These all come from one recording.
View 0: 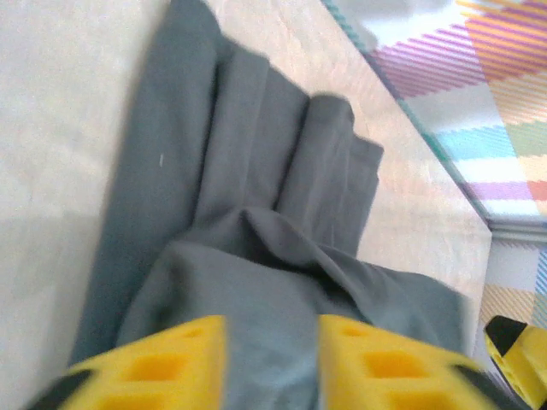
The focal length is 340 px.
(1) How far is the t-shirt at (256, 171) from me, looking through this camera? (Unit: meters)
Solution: ~0.229 m
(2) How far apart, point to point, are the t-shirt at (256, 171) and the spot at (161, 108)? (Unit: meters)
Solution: ~0.076 m
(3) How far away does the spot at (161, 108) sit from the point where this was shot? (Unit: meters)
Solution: ~0.179 m
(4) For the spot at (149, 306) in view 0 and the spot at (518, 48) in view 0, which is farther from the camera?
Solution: The spot at (518, 48) in view 0
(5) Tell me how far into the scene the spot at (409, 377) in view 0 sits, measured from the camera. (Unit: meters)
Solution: ~0.067 m
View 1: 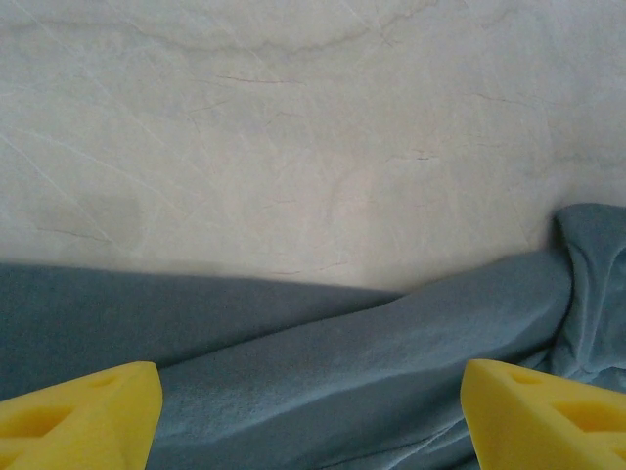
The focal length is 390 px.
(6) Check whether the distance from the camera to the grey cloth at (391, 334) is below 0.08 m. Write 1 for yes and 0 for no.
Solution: 0
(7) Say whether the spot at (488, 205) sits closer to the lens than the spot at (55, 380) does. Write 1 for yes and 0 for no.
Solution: 0
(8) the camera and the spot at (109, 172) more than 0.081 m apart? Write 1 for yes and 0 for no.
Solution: 1
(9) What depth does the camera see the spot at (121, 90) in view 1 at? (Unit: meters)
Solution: ~0.148 m
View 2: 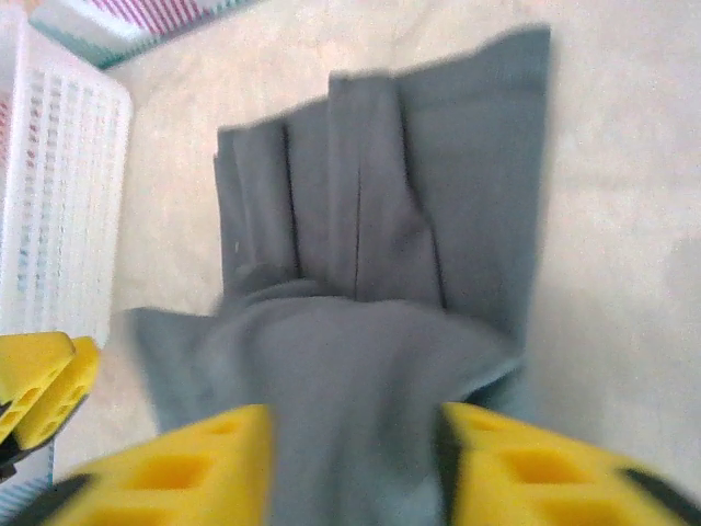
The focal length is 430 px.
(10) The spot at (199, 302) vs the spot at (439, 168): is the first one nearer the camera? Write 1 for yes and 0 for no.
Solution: 0
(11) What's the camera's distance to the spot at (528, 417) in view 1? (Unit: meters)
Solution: ~0.067 m
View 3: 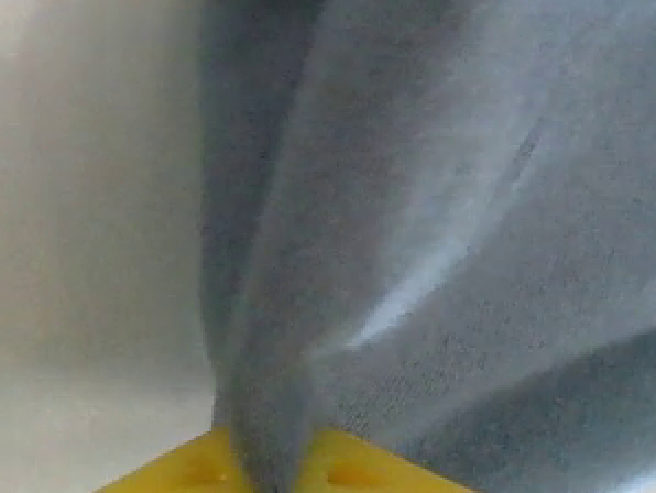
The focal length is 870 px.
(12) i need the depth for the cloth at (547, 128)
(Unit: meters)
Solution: ~0.127 m
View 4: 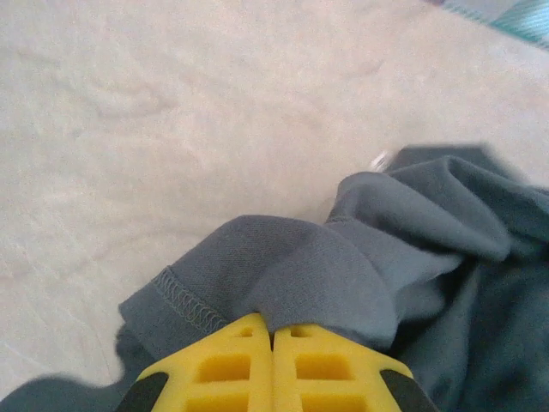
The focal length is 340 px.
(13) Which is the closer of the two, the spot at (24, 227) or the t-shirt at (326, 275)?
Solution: The t-shirt at (326, 275)
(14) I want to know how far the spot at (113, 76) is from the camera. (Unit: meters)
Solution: ~0.289 m
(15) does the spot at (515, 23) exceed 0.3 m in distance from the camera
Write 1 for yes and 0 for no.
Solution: 1
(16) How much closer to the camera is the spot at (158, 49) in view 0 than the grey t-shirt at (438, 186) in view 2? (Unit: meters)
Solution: 0.044 m
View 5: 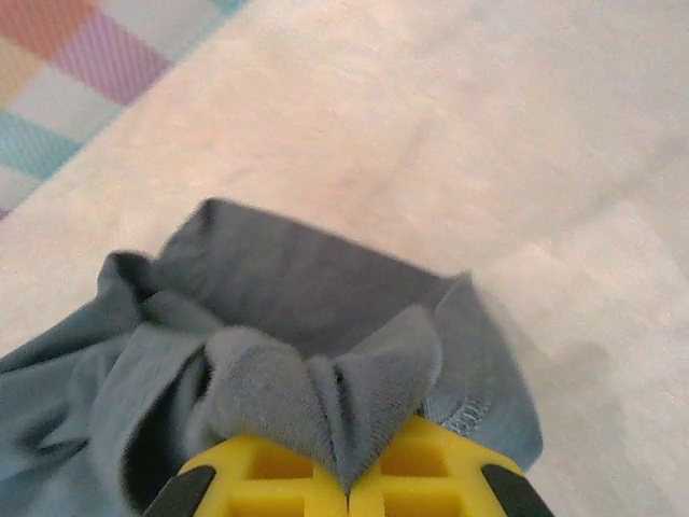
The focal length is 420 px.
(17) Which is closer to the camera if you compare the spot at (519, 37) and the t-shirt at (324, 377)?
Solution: The t-shirt at (324, 377)
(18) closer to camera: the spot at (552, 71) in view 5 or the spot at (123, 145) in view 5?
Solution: The spot at (552, 71) in view 5
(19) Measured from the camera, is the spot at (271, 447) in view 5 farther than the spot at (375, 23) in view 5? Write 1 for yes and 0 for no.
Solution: 0
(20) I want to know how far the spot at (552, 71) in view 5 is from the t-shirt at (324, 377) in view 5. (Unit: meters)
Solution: ~0.272 m
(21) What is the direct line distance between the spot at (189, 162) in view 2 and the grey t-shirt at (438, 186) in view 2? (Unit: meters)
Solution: ~0.237 m
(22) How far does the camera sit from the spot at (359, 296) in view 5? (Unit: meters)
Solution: ~0.293 m
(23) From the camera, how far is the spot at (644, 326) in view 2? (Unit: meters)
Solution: ~0.166 m
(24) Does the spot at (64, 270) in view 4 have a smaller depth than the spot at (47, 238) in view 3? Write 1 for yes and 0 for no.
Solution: 0
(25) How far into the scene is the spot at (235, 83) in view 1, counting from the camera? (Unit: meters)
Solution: ~0.169 m
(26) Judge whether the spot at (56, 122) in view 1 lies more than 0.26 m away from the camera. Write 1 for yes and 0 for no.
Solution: 0
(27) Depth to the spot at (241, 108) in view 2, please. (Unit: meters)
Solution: ~0.324 m
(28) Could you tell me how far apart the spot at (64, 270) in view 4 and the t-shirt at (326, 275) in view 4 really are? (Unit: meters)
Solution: ~0.227 m
